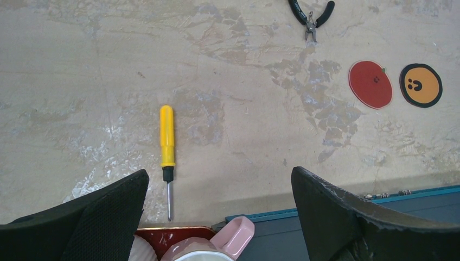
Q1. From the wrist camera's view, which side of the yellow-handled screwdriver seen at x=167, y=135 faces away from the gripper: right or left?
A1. left

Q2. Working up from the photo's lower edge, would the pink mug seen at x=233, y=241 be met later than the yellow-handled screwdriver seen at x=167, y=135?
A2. no

